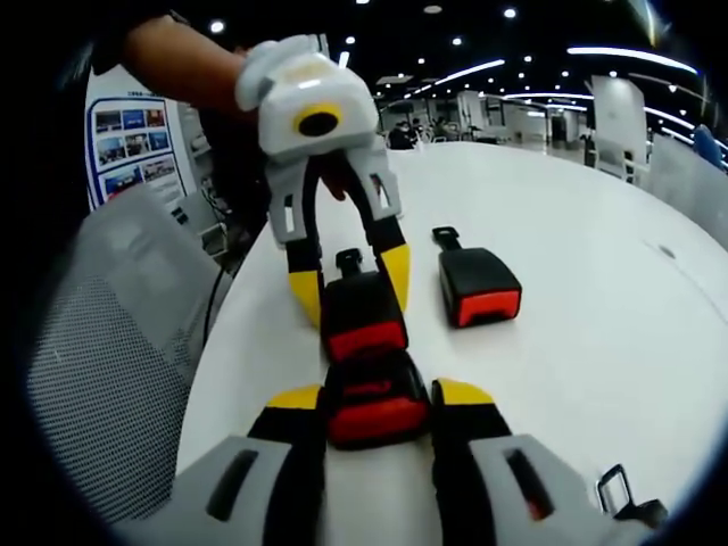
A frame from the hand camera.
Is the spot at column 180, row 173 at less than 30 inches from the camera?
No

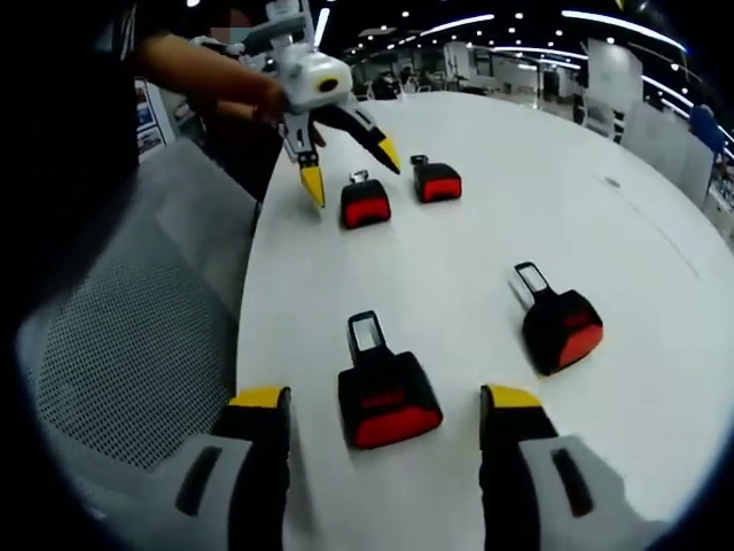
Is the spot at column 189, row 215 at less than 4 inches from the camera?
No

